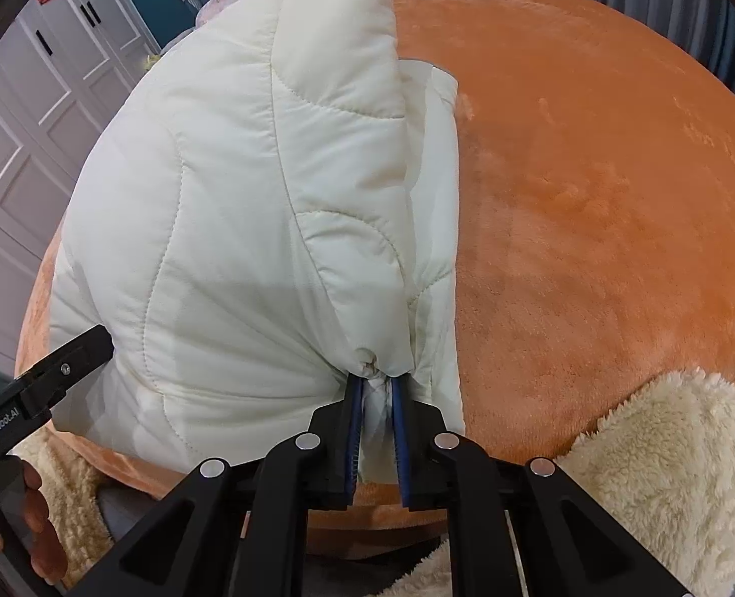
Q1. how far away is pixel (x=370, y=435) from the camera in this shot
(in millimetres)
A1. 107mm

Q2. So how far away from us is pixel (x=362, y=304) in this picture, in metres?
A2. 0.101m

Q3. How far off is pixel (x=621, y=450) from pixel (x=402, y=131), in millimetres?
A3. 176mm

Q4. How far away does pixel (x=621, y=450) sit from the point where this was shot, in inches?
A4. 3.9in

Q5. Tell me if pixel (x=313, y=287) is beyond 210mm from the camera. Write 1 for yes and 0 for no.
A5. 0

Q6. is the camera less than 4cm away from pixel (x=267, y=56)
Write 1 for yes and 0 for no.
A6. 0

